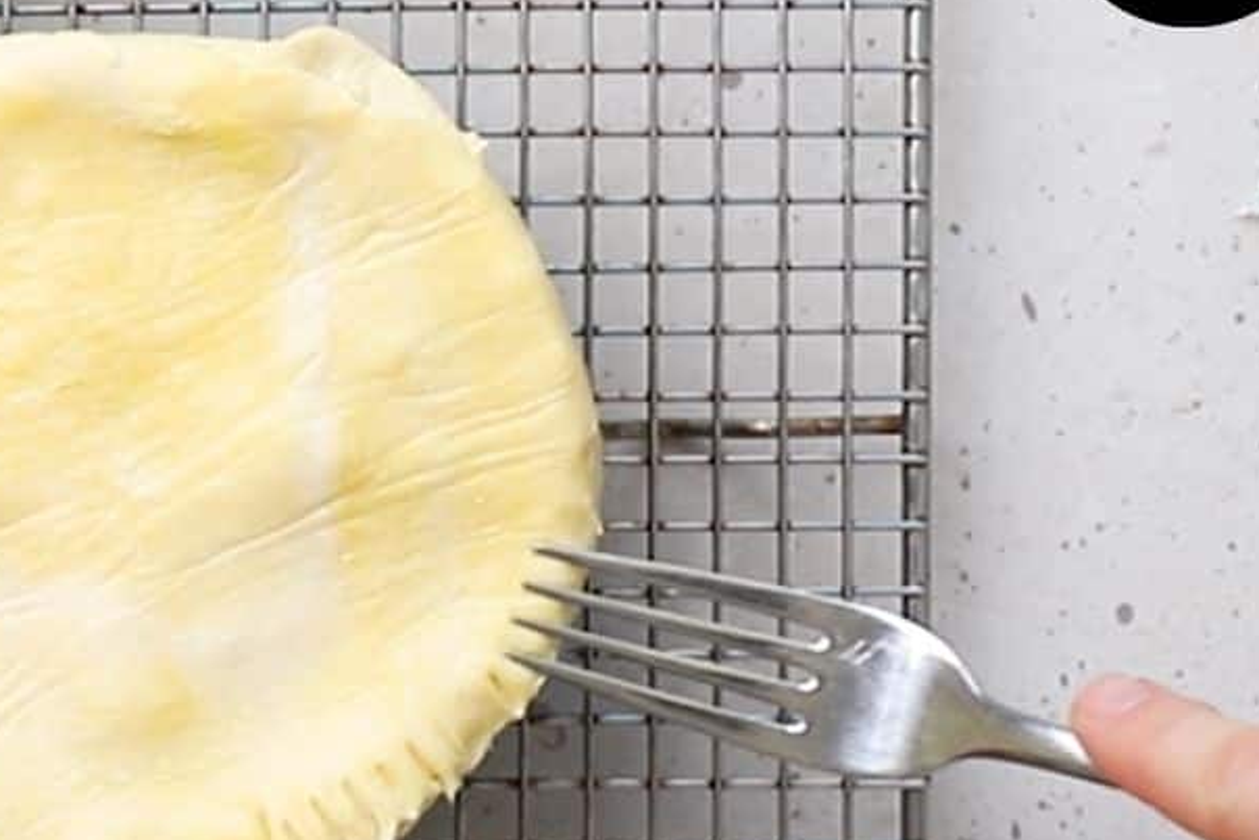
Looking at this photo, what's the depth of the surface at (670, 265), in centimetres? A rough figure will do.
77 cm
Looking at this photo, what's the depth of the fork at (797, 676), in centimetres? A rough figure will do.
74 cm
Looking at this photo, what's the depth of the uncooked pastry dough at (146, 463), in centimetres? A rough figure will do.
71 cm
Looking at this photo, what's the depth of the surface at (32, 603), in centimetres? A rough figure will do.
71 cm
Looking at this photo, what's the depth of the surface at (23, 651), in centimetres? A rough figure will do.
71 cm
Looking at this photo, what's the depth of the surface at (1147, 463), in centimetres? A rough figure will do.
79 cm
